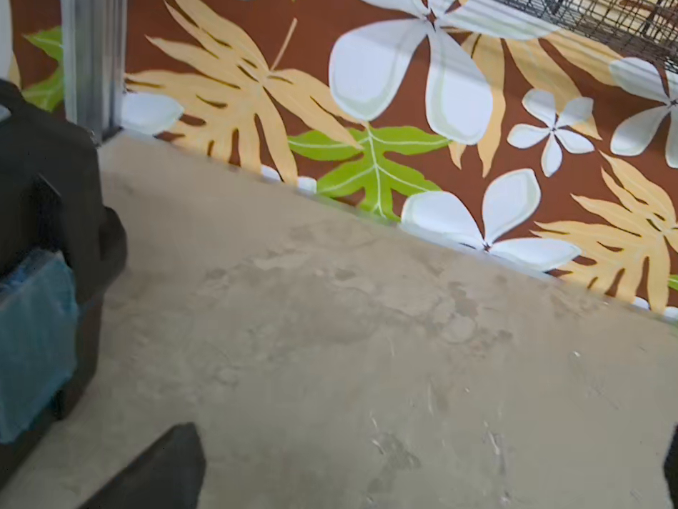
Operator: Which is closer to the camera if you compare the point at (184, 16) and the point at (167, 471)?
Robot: the point at (167, 471)
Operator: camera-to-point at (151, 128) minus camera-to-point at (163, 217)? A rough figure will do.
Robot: ~0.12 m
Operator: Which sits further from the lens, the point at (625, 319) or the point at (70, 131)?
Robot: the point at (625, 319)
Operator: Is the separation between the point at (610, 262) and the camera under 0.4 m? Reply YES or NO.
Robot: NO
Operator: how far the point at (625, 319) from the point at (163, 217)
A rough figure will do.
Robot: ~0.51 m
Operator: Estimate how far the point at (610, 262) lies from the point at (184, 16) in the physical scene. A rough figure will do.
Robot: ~0.56 m
